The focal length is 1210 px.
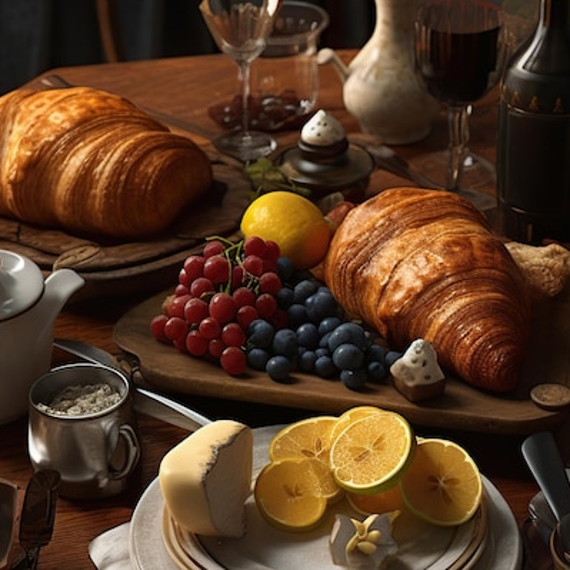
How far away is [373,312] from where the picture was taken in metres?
1.44

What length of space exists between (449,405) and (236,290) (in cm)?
30

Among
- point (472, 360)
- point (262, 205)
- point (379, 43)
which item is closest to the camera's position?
point (472, 360)

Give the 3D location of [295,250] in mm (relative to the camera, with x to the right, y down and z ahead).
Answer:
(13, -43, 1545)

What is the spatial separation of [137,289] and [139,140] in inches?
9.0

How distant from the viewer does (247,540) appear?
1100 millimetres

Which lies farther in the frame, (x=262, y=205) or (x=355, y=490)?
(x=262, y=205)

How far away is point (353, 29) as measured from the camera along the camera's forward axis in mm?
3475

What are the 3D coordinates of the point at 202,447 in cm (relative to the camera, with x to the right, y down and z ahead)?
(-8, 15, 110)

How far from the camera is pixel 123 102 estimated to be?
180cm

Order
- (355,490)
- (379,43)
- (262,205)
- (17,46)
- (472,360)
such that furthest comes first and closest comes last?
1. (17,46)
2. (379,43)
3. (262,205)
4. (472,360)
5. (355,490)

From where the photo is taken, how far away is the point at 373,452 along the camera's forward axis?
1120 millimetres

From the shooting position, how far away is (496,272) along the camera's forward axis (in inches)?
54.4

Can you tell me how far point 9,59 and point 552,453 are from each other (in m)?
2.46

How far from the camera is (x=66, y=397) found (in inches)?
49.6

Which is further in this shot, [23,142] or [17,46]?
[17,46]

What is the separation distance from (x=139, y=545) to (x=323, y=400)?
293mm

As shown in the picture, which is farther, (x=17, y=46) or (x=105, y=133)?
(x=17, y=46)

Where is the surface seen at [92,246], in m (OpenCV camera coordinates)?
(-0.26, -0.05, 1.62)

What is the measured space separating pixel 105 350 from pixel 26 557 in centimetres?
39

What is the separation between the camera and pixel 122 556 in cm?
113

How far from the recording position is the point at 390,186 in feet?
6.00

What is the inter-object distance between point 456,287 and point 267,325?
0.72 feet
